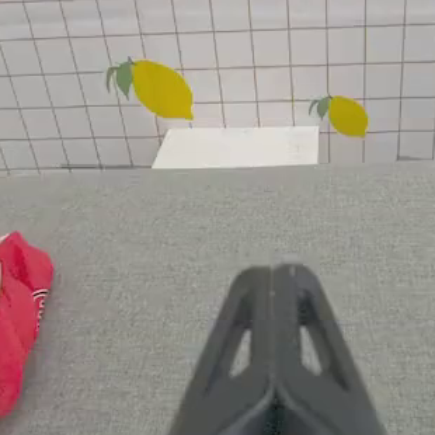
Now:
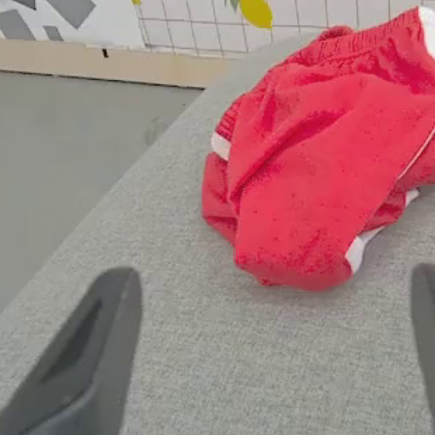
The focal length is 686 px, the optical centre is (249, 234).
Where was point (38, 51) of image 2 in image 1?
out of view
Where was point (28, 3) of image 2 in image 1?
out of view
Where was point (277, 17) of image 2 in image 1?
out of view
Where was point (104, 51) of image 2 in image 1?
out of view
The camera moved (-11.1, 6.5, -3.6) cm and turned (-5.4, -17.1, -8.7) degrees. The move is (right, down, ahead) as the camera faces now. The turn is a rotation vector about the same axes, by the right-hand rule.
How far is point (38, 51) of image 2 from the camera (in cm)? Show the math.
In image 1: out of view, so can't triangulate
Estimated depth ≈ 138.3 cm
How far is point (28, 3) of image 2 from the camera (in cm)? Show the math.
In image 1: out of view, so can't triangulate
Estimated depth ≈ 130.7 cm
